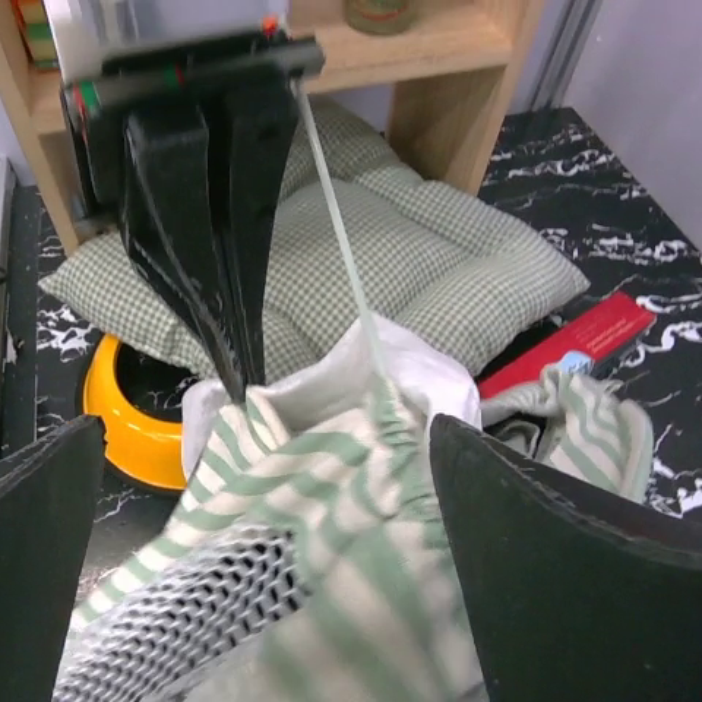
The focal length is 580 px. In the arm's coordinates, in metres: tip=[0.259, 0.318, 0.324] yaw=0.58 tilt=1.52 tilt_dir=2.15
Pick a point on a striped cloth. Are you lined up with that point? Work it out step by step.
Striped cloth: pixel (367, 625)
Spot straight below the gripper: (269, 539)
Gap right in the image ≈ 0.032 m
Gap up in the image ≈ -0.031 m
Image right, in the arm's axes = (cos(yaw), sin(yaw)) = (cos(0.58), sin(0.58)) = (0.836, 0.548)
Image up, in the arm's axes = (-sin(yaw), cos(yaw)) = (-0.548, 0.836)
Move = gap right × image right + gap up × image up = 0.032 × (0.836, 0.548) + (-0.031) × (-0.548, 0.836) = (0.044, -0.008) m
Goal = tip + move = (0.259, 0.318) + (0.044, -0.008) = (0.303, 0.310) m
Distance to move = √(0.044² + (-0.008)²) = 0.045 m
Lined up (within 0.02 m)? 0.045 ≥ 0.02, so no
